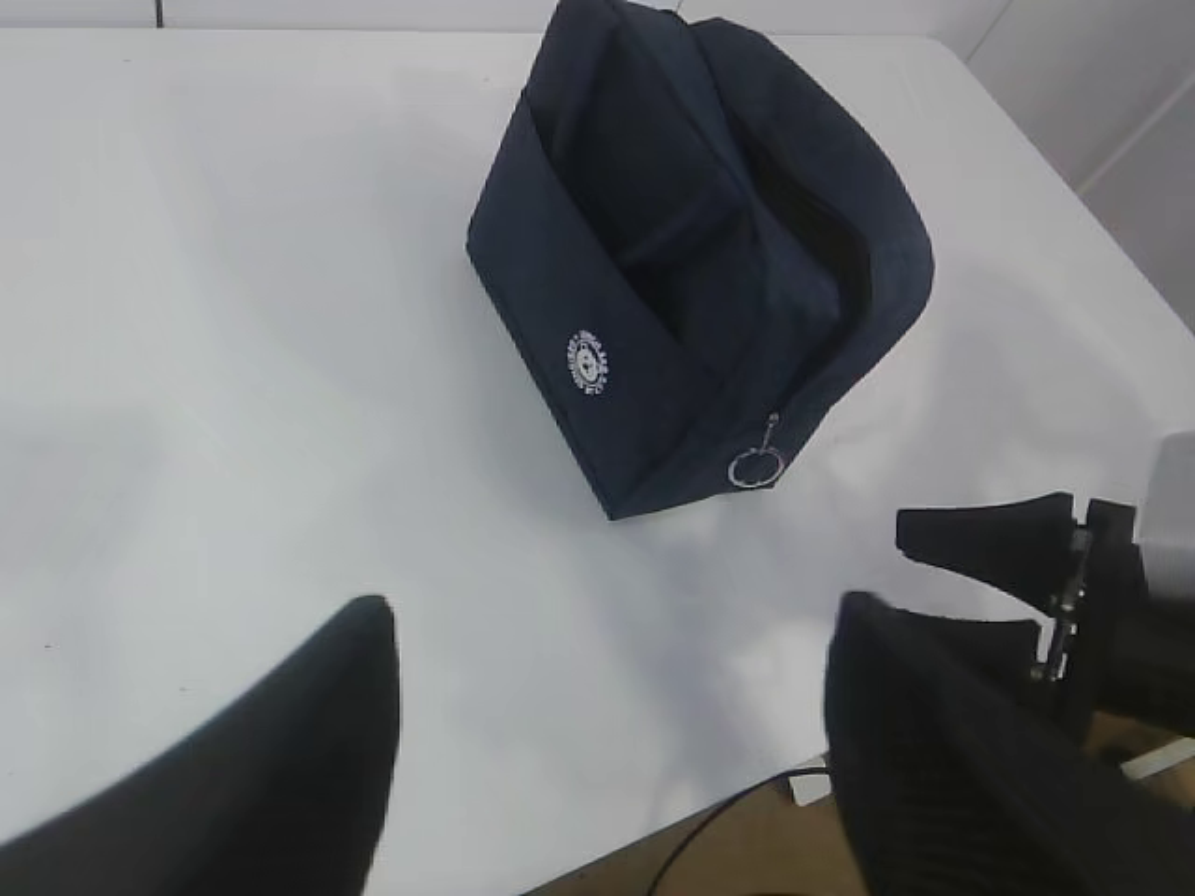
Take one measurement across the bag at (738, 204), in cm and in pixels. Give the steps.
Actual size ~ 22.6 cm
Opposite edges: (509, 327), (867, 135)
Size in pixels = sqrt((867 - 509)**2 + (327 - 135)**2) = 406 px
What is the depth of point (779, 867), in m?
1.241
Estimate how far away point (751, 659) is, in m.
0.491
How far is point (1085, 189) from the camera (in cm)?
141.1
